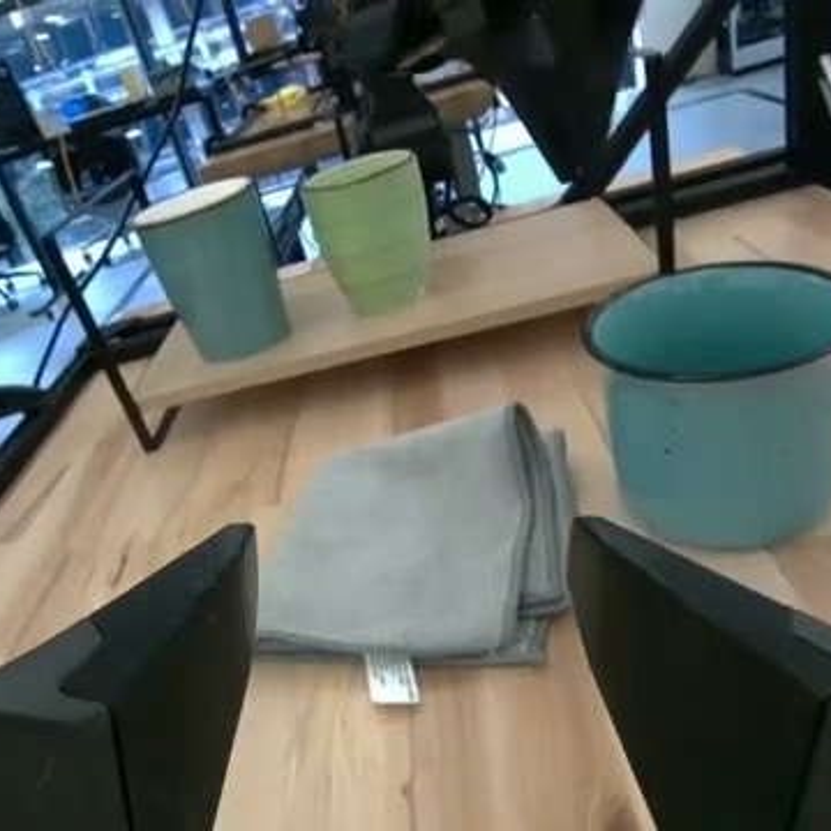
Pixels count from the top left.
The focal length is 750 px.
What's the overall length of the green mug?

12.0 cm

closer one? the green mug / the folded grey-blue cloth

the folded grey-blue cloth

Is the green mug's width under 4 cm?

nope

